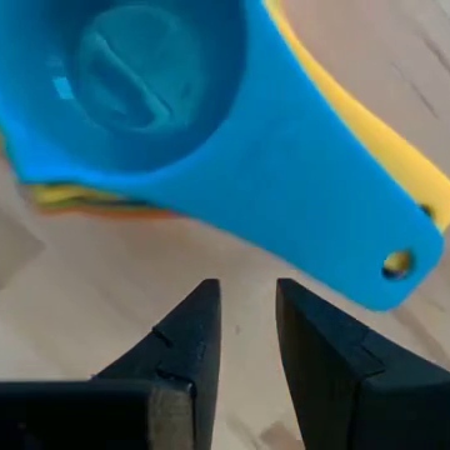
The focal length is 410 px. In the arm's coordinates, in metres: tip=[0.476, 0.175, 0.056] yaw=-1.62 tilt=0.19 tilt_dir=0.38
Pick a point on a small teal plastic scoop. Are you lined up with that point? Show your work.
Small teal plastic scoop: at (154, 101)
Spot straight below the gripper: (250, 245)
Offset right in the image ≈ -0.028 m
Offset up in the image ≈ 0.052 m
Image right, in the arm's axes = (cos(yaw), sin(yaw)) = (cos(-1.62), sin(-1.62)) = (-0.049, -0.999)
Image up, in the arm's axes = (-sin(yaw), cos(yaw)) = (0.999, -0.049)
Move = offset right × image right + offset up × image up = -0.028 × (-0.049, -0.999) + 0.052 × (0.999, -0.049) = (0.053, 0.025) m
New position = tip + move = (0.476, 0.175) + (0.053, 0.025) = (0.529, 0.200) m
Distance to move = √(0.053² + 0.025²) = 0.059 m
Lined up (within 0.02 m)? 0.059 ≥ 0.02, so no
